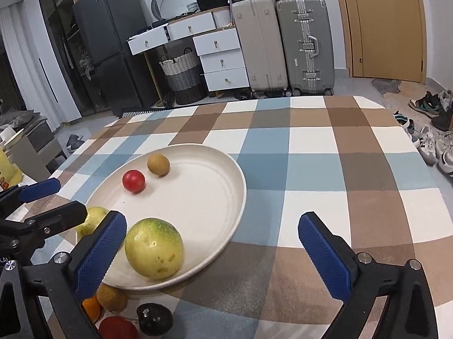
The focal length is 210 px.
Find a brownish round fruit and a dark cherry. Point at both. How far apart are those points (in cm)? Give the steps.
Brownish round fruit: pixel (158, 163), depth ≈ 27.8 cm
Dark cherry: pixel (154, 317), depth ≈ 11.9 cm
Difference in the image plane ≈ 11.5 cm
Depth difference = 27.8 - 11.9 = 15.9 cm
Total distance = √(difference in the image plane² + depth difference²) = √(11.5² + 15.9²) = 19.6 cm
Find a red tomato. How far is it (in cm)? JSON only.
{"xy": [133, 180], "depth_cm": 26.4}
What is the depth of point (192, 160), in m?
0.291
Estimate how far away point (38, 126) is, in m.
1.366
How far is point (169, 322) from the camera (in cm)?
12.0
